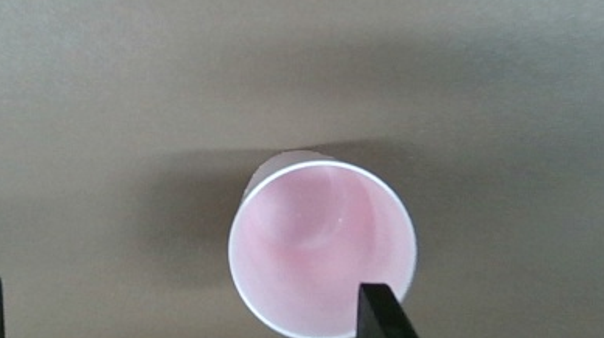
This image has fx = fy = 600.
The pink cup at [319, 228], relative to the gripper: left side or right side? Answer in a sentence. In this image, the pink cup at [319, 228] sits on the gripper's right.
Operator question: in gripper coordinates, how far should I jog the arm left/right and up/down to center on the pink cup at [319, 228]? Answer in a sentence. It's 0.064 m to the right and 0.027 m down in the gripper's frame.
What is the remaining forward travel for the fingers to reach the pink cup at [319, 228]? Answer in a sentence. The fingertips would come level with the pink cup at [319, 228] after a forward move of 0.159 m.
